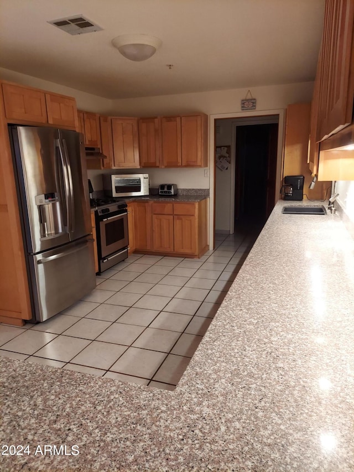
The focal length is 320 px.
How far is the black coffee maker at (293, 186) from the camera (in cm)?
412.1
